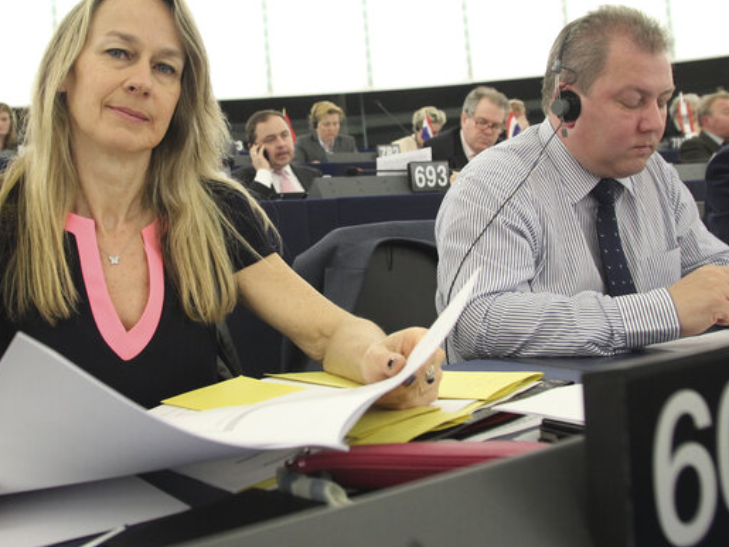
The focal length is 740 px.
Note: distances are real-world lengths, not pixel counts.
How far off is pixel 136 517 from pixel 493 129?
4786 mm

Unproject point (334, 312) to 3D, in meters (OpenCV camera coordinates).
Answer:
(-0.05, 0.06, 1.16)

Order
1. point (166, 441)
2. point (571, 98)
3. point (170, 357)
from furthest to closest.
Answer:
point (571, 98)
point (170, 357)
point (166, 441)

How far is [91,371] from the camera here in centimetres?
110

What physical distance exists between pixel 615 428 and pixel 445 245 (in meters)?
1.07

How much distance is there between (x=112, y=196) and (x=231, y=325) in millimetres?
1410

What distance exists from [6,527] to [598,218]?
1225mm

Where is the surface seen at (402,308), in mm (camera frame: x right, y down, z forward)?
(85, 77, 1658)

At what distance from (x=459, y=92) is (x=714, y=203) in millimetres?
7325

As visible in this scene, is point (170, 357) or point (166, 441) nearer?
point (166, 441)

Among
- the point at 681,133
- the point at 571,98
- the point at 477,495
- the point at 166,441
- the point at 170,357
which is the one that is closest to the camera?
the point at 477,495

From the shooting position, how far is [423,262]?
1697 millimetres

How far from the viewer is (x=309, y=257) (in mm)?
1634

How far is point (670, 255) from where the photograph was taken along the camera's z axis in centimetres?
160

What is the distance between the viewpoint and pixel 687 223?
171 centimetres

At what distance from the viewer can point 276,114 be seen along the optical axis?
187 inches

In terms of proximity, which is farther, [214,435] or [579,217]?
[579,217]

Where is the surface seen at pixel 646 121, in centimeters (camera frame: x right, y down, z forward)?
(54, -29, 142)

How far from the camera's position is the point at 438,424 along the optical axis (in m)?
0.63

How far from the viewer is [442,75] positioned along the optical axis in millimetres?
9007

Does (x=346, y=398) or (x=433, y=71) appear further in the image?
(x=433, y=71)

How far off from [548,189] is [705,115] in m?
5.26

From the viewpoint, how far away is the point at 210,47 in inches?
331
